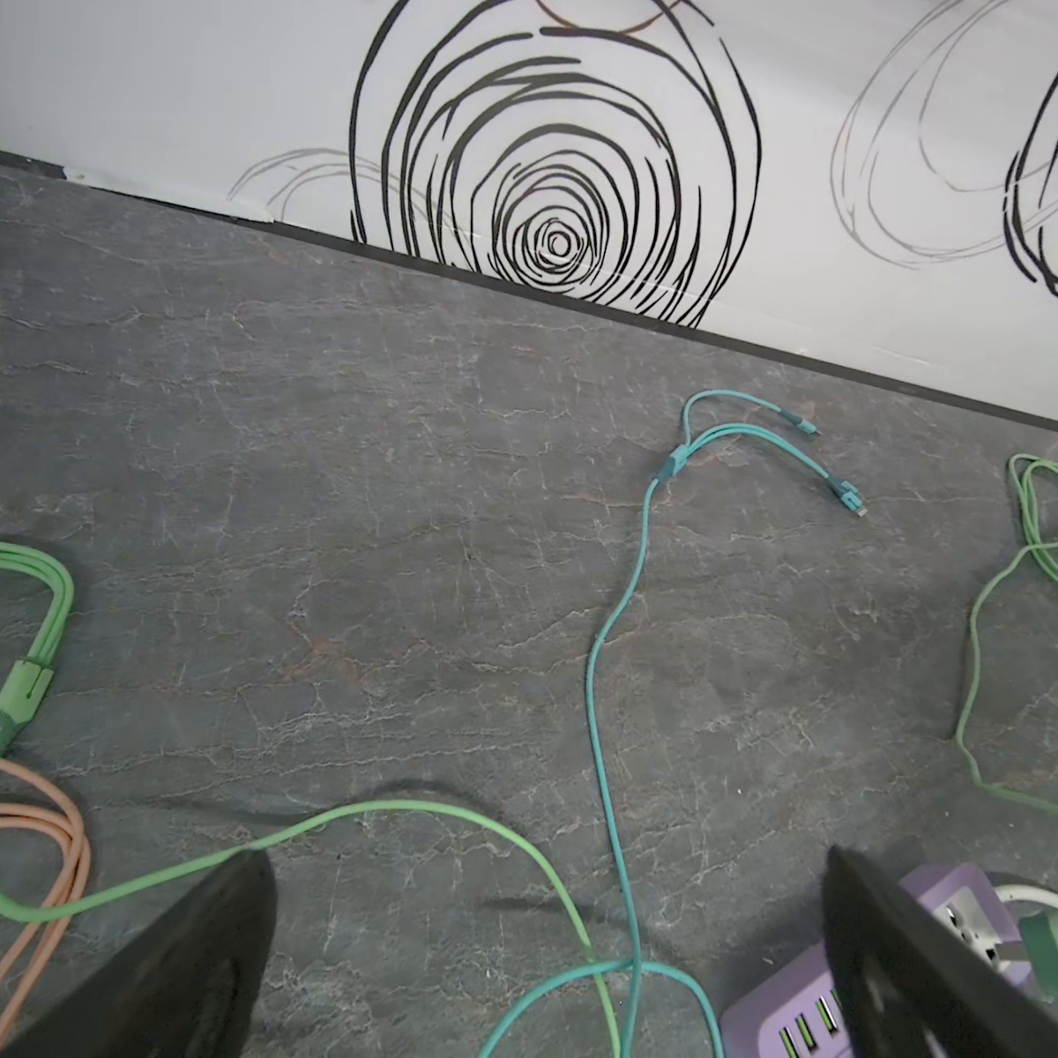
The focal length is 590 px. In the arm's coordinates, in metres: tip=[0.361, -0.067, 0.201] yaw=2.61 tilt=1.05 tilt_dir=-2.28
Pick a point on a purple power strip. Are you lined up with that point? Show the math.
Purple power strip: at (780, 1023)
Going straight down, the gripper lands at: (415, 913)
Error right in the picture ~ 0.153 m
Error up in the picture ~ -0.039 m
Picture right, in the arm's axes = (cos(yaw), sin(yaw)) = (cos(2.61), sin(2.61)) = (-0.862, 0.507)
Picture up, in the arm's axes = (-sin(yaw), cos(yaw)) = (-0.507, -0.862)
Move = error right * picture right + error up * picture up = 0.153 * (-0.862, 0.507) + (-0.039) * (-0.507, -0.862) = (-0.112, 0.111) m
New position = tip + move = (0.361, -0.067) + (-0.112, 0.111) = (0.249, 0.044) m
Length of the move = sqrt((-0.112)**2 + 0.111**2) = 0.158 m
Lined up (within 0.02 m)? 0.158 >= 0.02, so no
